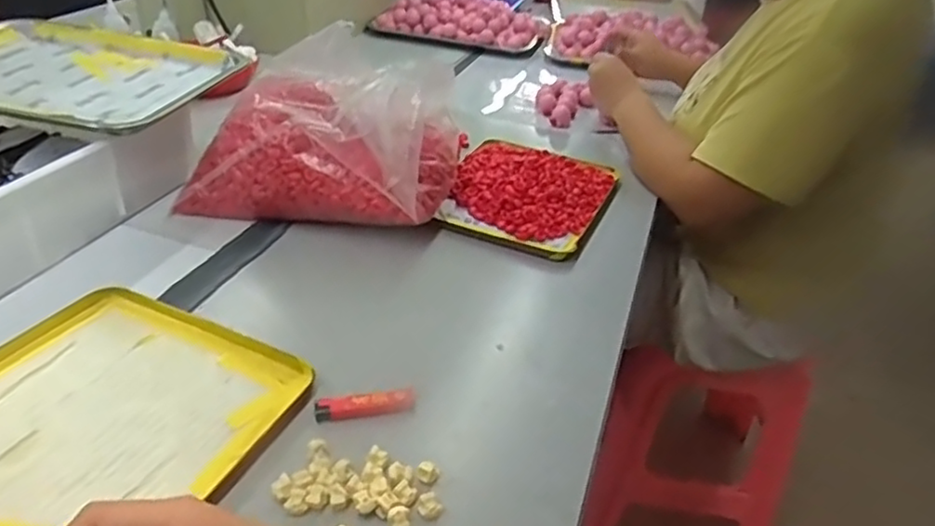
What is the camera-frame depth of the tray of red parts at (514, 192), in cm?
85.7
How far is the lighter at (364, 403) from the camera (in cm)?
54.7
